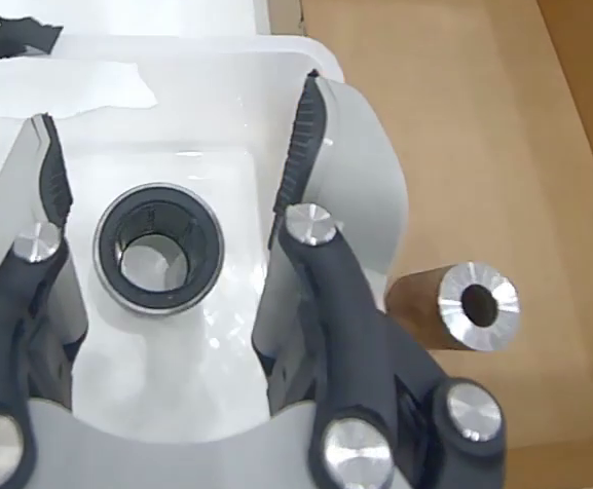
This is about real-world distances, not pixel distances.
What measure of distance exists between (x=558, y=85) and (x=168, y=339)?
0.974 feet

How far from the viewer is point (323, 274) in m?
0.087

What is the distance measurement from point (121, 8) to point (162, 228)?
0.157 metres

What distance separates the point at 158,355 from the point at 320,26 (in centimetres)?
21.9

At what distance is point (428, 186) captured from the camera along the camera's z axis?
30.3 cm

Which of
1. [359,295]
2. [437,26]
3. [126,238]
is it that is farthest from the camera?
[437,26]

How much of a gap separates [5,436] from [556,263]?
1.026 ft

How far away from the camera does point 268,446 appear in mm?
67

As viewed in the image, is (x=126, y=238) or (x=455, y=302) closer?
(x=126, y=238)

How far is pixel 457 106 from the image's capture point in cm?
31.9

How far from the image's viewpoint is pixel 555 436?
11.67 inches

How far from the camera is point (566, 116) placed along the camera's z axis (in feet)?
1.109

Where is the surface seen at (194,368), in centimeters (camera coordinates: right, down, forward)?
(-5.1, 6.0, 25.5)

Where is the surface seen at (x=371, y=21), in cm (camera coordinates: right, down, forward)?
(5.1, -14.5, 31.5)

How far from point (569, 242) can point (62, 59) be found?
0.298 metres

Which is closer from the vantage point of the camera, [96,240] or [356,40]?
[96,240]

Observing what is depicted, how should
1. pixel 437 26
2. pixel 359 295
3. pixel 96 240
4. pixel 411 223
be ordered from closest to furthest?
pixel 359 295 → pixel 96 240 → pixel 411 223 → pixel 437 26

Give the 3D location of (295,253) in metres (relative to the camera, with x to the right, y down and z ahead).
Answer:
(-0.001, 0.002, 0.089)

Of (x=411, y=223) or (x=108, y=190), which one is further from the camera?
(x=411, y=223)

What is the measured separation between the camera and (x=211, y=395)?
0.256 meters

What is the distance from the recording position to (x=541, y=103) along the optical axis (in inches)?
13.20

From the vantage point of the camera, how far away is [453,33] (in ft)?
1.081

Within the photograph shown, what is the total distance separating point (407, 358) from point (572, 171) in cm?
29.2
